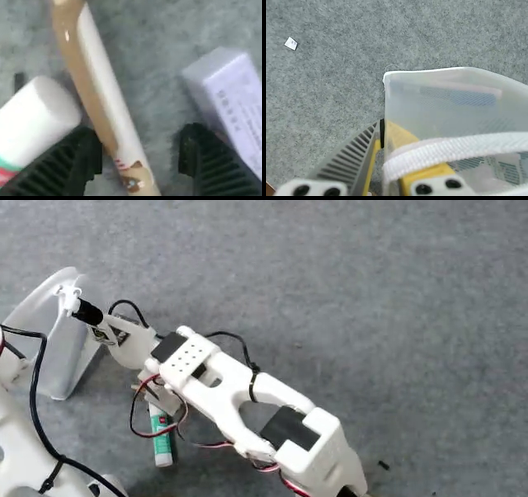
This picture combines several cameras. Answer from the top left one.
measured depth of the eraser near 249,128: 12.4 cm.
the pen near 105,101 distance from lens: 12.4 cm.
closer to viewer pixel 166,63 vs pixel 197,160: Pixel 197,160.
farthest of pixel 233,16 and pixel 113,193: Pixel 113,193.
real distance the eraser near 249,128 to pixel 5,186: 8.1 cm.
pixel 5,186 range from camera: 9.9 cm.
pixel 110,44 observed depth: 13.4 cm.
